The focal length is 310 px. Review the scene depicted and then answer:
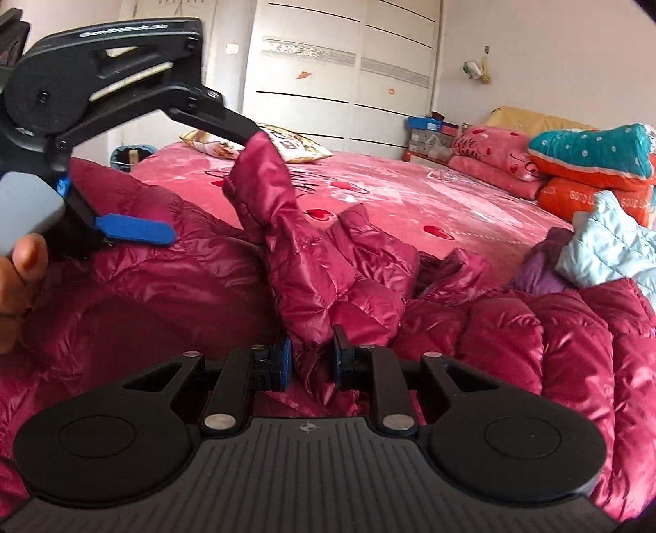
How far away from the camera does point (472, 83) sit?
188.1cm

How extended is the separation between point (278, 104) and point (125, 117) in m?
2.329

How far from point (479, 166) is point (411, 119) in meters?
1.169

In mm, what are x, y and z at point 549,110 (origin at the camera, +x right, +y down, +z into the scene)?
(1423, -1005, 1315)

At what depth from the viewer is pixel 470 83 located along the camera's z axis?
190.4 centimetres

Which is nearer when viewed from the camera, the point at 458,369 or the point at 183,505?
the point at 183,505

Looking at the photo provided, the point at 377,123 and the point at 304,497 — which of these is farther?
the point at 377,123

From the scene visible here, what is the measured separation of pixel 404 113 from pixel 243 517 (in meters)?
2.840

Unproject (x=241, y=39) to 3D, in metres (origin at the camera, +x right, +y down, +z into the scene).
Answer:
(-0.681, -1.946, 1.952)

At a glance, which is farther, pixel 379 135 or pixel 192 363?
pixel 379 135

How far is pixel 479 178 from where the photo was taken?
4.593 ft

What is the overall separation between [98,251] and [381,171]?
0.932 meters

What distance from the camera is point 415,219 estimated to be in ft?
1.705

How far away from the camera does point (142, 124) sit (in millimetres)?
2053

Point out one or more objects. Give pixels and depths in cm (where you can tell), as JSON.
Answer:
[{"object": "light blue jacket", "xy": [611, 250]}, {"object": "white wardrobe", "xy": [349, 82], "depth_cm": 212.4}, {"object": "purple garment", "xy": [537, 267], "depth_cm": 27.2}, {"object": "shiny magenta puffer jacket", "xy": [143, 295], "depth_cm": 16.0}]

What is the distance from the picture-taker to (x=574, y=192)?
88.1 cm

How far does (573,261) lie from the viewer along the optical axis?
0.226m

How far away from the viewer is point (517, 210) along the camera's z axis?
846 mm
